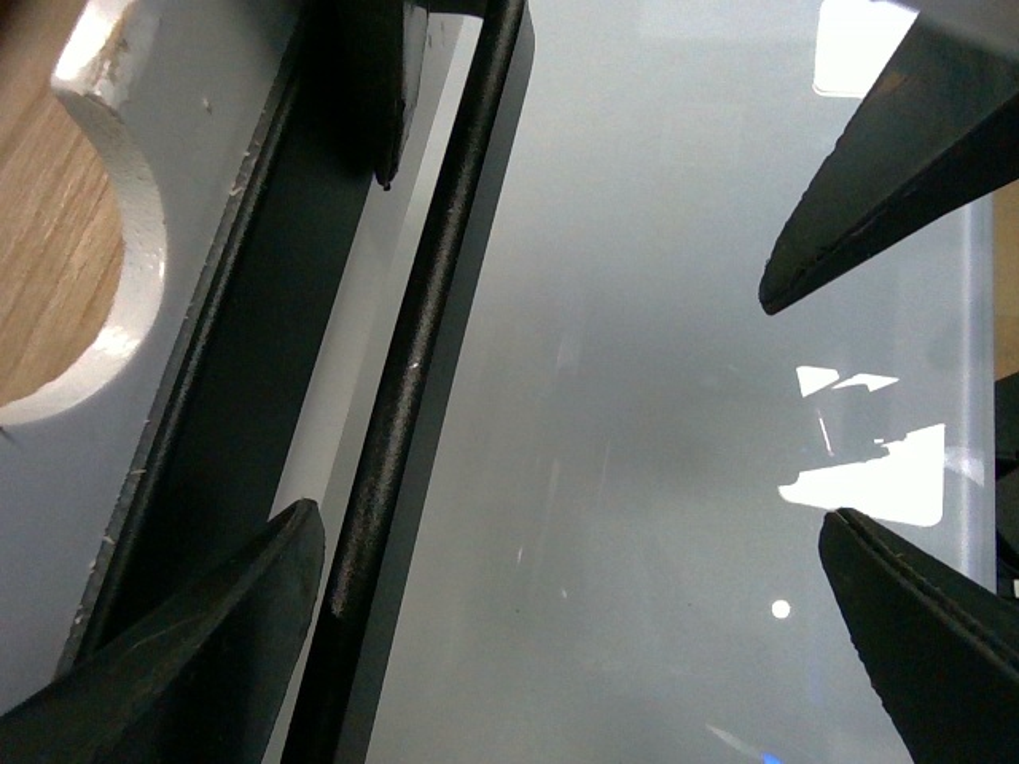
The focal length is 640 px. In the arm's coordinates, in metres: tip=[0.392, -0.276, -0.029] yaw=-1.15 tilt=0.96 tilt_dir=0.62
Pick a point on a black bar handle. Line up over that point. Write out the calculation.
Black bar handle: at (432, 319)
Spot straight below the gripper: (635, 606)
Error right in the picture ~ -0.015 m
Error up in the picture ~ 0.026 m
Picture right, in the arm's axes = (cos(yaw), sin(yaw)) = (cos(-1.15), sin(-1.15)) = (0.408, -0.913)
Picture up, in the arm's axes = (-sin(yaw), cos(yaw)) = (0.913, 0.408)
Move = error right * picture right + error up * picture up = -0.015 * (0.408, -0.913) + 0.026 * (0.913, 0.408) = (0.018, 0.024) m
Target = tip + move = (0.392, -0.276) + (0.018, 0.024) = (0.410, -0.252) m
Length of the move = sqrt(0.018**2 + 0.024**2) = 0.030 m
Lined up already (within 0.02 m)? 0.030 >= 0.02, so no
